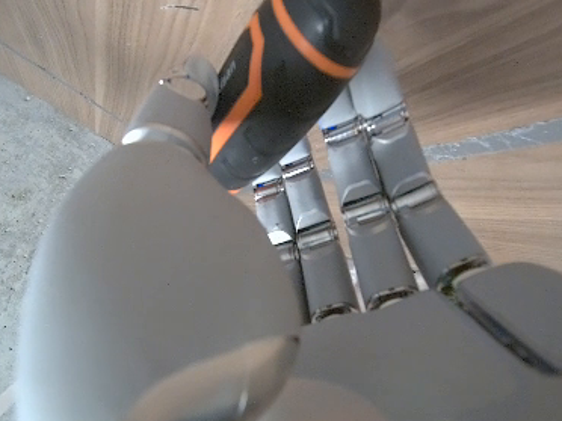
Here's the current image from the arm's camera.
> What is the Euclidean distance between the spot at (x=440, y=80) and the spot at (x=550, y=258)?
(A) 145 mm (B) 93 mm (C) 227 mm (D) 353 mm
C
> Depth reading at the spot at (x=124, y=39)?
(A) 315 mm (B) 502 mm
A
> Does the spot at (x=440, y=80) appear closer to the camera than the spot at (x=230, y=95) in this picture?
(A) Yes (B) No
B
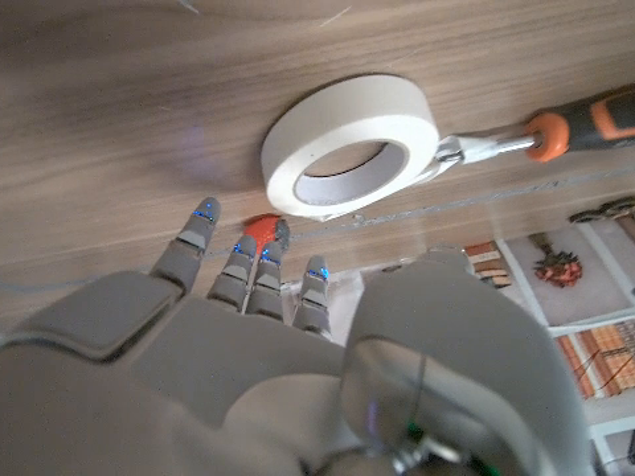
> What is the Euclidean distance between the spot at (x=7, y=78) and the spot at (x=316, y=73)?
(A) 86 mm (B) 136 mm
B
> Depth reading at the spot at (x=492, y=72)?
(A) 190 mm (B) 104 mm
A
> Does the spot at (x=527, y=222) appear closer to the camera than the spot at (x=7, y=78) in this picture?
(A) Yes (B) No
B
